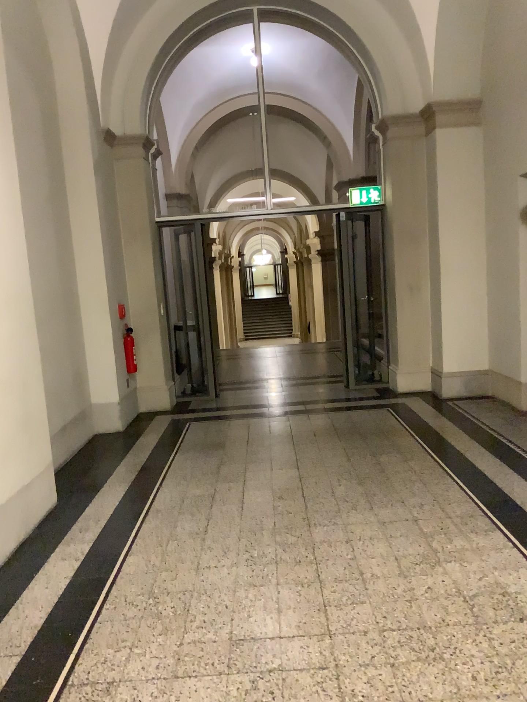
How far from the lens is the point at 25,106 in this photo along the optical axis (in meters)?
3.96

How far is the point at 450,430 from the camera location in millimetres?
4938

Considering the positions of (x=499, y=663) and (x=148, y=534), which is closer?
(x=499, y=663)

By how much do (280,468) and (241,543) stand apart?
46.6 inches

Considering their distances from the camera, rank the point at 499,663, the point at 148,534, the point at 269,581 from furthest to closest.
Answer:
the point at 148,534, the point at 269,581, the point at 499,663

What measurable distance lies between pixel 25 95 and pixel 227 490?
9.94ft

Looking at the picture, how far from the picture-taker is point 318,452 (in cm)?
467

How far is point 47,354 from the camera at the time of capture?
468 centimetres

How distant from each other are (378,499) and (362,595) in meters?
1.08

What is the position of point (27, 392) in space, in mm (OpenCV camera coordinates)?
(-1447, 301, 3602)

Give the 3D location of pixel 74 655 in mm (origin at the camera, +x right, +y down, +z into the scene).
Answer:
(-744, 1236, 2312)

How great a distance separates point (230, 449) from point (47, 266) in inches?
85.8

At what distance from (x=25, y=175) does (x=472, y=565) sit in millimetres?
3504

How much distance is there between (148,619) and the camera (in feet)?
8.30

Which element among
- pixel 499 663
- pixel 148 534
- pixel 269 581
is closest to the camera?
pixel 499 663

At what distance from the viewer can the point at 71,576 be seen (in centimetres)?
296

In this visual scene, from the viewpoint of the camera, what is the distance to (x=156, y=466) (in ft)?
15.0

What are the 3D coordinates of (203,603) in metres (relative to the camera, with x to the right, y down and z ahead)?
(-0.27, 1.17, 2.63)

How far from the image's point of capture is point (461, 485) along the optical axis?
3.73m

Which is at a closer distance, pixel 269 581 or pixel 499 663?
pixel 499 663

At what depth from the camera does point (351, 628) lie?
238cm

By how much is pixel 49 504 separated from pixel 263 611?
194 centimetres
